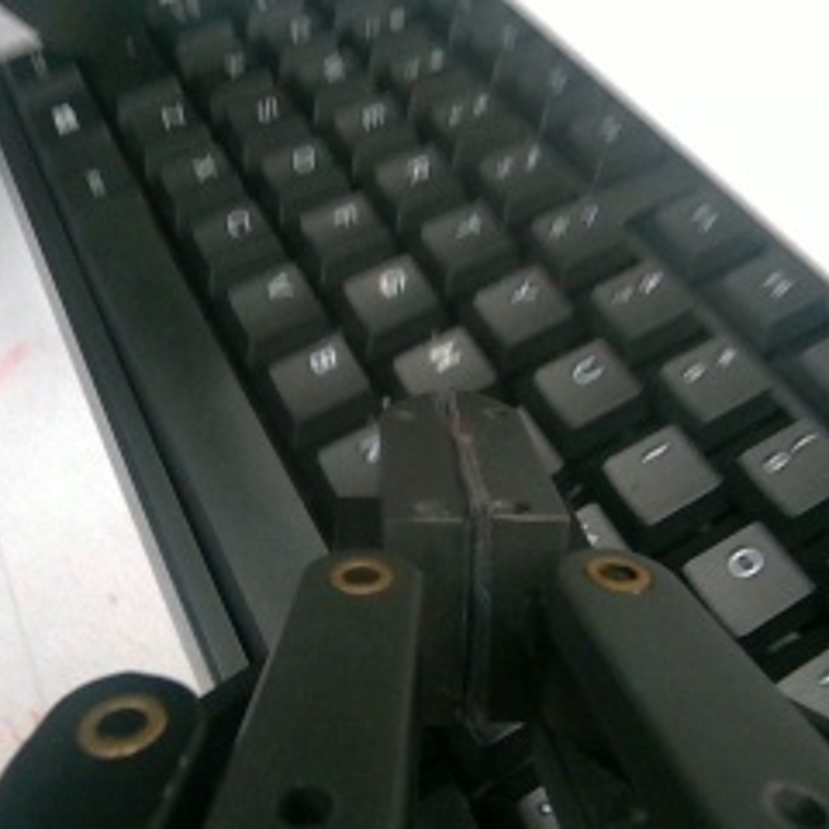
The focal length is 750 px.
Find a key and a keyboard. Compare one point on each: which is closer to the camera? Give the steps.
Key: pixel (664, 485), depth ≈ 11.4 cm
Keyboard: pixel (364, 215), depth ≈ 14.7 cm
Compare the depths: 11.4 < 14.7
Answer: key
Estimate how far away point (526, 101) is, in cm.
16.3
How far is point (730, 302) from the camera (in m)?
0.13
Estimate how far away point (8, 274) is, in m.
0.17
